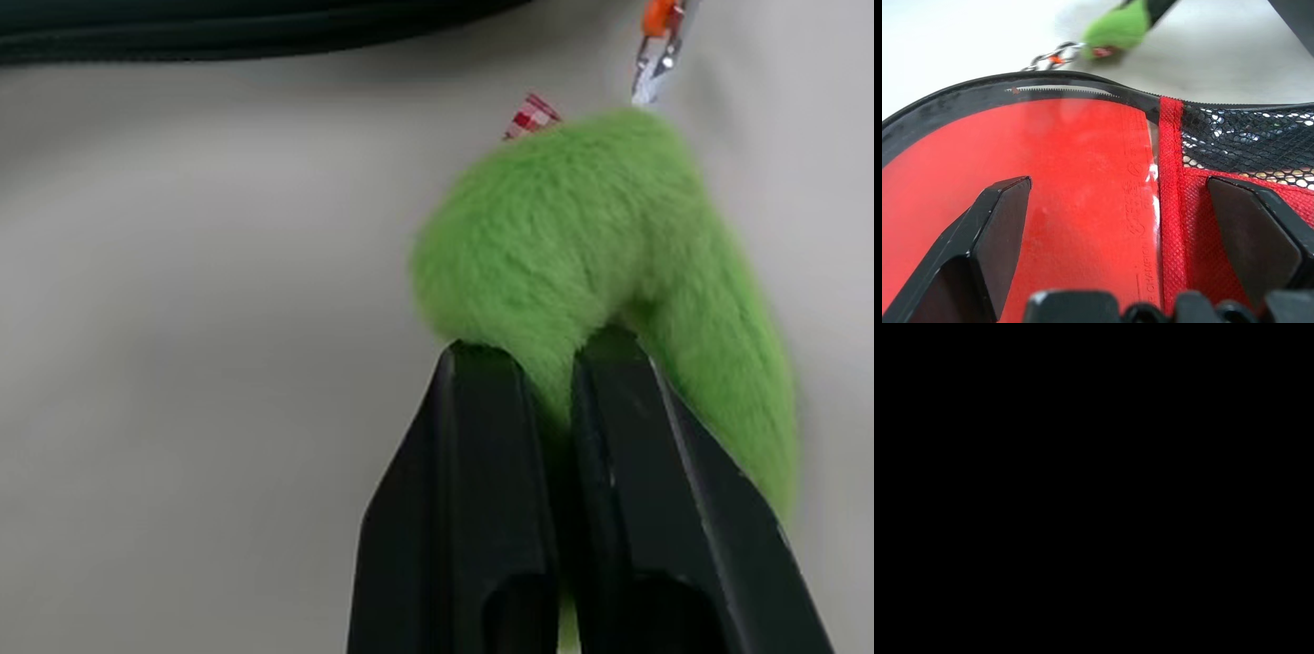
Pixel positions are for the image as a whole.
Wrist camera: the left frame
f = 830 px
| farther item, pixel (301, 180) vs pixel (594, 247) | Pixel (301, 180). |
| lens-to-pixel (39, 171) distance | 12.1 cm. |
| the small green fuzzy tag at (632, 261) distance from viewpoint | 9.0 cm. |
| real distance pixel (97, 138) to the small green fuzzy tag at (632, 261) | 8.2 cm. |
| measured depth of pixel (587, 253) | 8.7 cm. |
